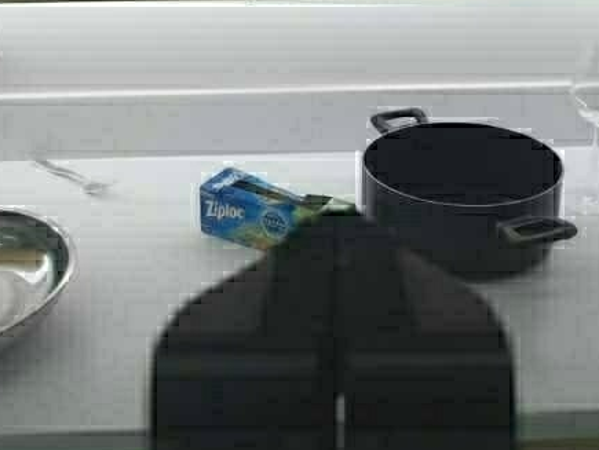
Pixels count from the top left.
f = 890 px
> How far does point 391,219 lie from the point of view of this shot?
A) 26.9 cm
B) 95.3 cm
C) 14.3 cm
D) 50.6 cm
B
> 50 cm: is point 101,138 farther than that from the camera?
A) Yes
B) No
A
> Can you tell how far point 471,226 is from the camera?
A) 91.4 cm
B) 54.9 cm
A
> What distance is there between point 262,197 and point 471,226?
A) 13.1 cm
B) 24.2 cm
B
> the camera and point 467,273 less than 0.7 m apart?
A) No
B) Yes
A
